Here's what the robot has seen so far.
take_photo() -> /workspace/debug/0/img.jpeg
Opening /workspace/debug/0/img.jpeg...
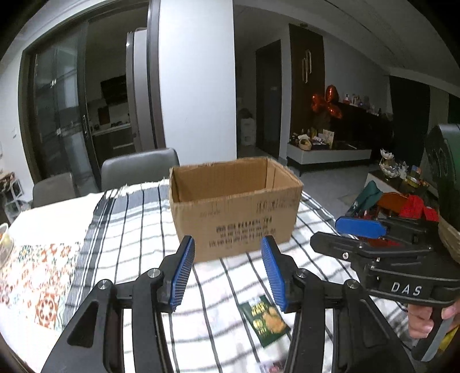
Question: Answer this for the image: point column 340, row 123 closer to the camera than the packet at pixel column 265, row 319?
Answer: nope

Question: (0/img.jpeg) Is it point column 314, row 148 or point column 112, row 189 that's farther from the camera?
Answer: point column 314, row 148

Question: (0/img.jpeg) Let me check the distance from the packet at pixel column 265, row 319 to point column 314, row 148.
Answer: 243.7 cm

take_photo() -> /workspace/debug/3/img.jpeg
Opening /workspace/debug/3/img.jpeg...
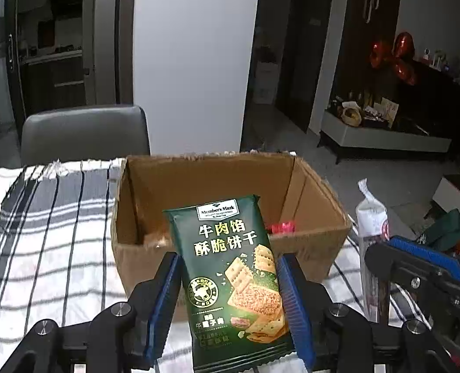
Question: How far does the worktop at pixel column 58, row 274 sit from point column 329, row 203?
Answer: 38.5 cm

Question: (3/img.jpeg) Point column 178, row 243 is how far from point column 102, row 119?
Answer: 61.9 cm

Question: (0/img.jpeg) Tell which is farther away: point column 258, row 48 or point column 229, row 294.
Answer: point column 258, row 48

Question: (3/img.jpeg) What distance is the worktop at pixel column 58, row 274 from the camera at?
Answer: 32.3 cm

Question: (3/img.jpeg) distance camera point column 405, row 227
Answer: 162.5 cm

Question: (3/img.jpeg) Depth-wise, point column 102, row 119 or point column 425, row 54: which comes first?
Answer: point column 102, row 119

